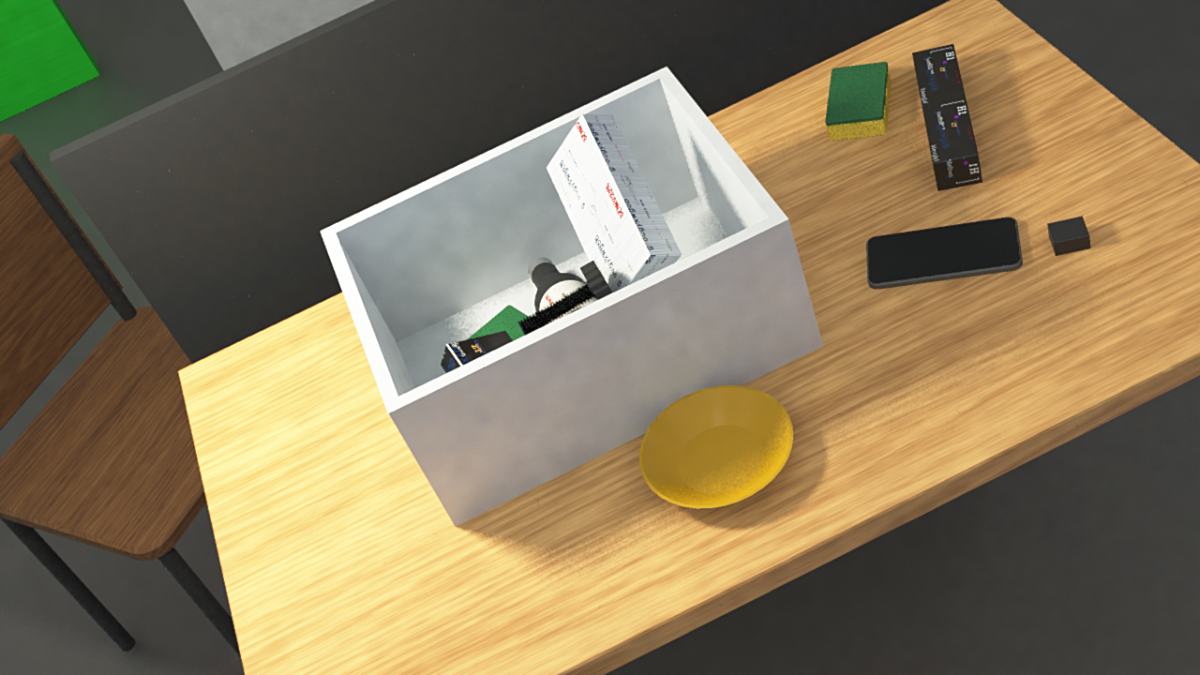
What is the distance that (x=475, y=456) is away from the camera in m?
1.415

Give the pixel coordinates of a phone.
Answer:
(943, 253)

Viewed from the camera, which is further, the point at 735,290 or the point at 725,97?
the point at 725,97

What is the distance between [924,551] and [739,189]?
1.079 m

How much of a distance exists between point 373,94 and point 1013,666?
1.212 meters

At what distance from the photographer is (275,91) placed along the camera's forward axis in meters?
1.720

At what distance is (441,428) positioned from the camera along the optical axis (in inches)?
54.32

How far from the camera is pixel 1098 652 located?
214.8 centimetres

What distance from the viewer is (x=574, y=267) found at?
5.482 ft

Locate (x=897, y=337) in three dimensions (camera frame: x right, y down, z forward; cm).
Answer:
(28.8, 0.0, 146.4)

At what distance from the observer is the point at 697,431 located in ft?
4.754

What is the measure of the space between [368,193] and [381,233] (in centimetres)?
28.0

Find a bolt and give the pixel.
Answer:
[571,301]

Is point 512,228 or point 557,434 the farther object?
point 512,228

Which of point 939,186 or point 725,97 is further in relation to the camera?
point 725,97

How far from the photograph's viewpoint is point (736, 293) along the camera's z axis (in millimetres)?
1404

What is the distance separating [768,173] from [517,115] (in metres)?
0.342

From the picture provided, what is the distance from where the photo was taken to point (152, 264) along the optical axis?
1.800 metres

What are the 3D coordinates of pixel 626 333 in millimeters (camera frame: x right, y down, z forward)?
(24, -4, 1387)
